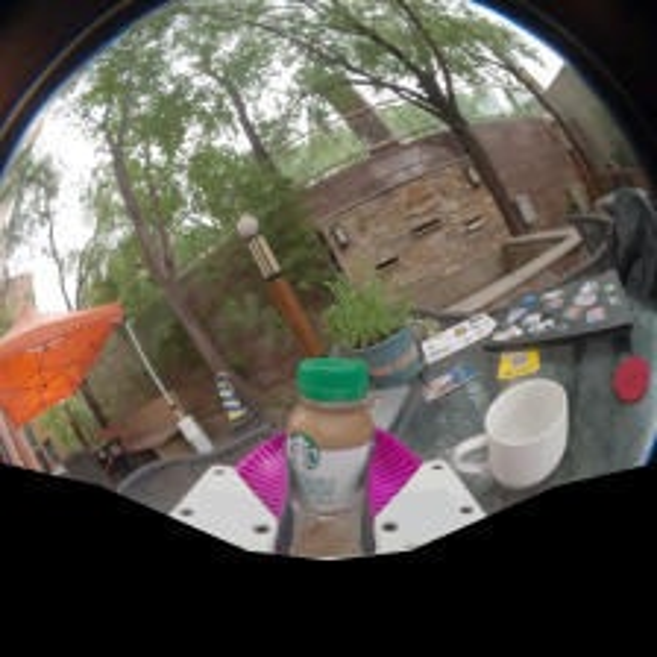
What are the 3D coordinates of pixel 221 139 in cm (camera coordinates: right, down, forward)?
(-143.6, -251.6, 249.4)

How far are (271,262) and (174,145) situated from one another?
2535 mm

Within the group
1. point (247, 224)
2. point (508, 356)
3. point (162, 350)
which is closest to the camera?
point (508, 356)

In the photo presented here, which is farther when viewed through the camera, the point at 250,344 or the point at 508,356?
the point at 250,344

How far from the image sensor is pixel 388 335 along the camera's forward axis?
547 millimetres

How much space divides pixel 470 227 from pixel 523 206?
1264 millimetres

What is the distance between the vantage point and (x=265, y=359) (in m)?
3.128

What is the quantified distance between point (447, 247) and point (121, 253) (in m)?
4.658

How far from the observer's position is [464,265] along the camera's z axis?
3.257 m

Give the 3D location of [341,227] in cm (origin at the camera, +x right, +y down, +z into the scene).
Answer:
(17.4, -135.4, 329.2)

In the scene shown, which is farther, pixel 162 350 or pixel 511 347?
pixel 162 350

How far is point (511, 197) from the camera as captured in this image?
294.1cm

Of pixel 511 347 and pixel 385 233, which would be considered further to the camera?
pixel 385 233

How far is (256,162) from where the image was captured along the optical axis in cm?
265.2

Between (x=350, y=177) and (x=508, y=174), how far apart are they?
9.060ft

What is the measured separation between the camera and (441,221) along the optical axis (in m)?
3.173

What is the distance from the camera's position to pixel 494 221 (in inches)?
120.78

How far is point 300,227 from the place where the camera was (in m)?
2.719

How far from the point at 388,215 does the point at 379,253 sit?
1.842 feet

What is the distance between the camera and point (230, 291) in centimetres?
293.4

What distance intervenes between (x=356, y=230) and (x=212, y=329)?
7.548 feet

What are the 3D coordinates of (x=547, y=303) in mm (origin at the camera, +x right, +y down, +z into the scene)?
(489, -53, 413)

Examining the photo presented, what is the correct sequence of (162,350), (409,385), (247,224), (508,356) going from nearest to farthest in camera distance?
1. (508,356)
2. (409,385)
3. (247,224)
4. (162,350)
